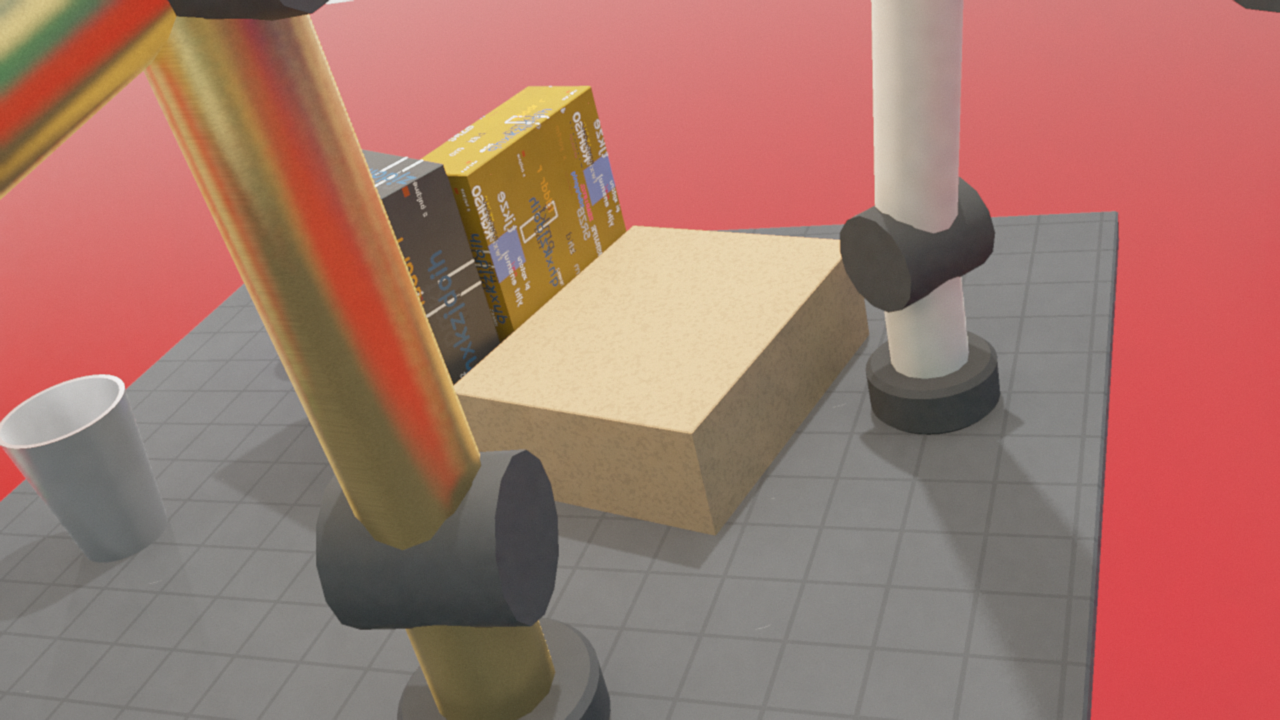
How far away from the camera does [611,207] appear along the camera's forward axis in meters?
1.005

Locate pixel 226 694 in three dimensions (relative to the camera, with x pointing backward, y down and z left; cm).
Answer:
(-77.6, 20.1, 24.8)

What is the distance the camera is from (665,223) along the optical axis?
3191 mm

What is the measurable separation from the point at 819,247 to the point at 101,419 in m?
0.511

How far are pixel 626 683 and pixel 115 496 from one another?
0.413 metres

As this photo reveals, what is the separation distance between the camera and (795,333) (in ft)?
2.832

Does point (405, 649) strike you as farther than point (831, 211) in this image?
No

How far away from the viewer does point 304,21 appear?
48.2 centimetres

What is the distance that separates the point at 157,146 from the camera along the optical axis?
4705 mm

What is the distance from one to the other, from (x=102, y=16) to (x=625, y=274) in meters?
0.559

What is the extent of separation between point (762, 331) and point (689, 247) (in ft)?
0.498

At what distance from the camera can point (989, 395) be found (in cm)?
83.9

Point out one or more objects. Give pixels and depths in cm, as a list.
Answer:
- cup (88, 465): 87.9 cm

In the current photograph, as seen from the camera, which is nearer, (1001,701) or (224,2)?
(224,2)

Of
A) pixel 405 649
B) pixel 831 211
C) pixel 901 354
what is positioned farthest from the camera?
pixel 831 211

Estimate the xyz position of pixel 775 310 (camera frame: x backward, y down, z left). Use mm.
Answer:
(-866, -33, -91)

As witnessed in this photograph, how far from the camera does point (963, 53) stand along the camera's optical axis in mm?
3747

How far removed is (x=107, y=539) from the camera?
35.97 inches
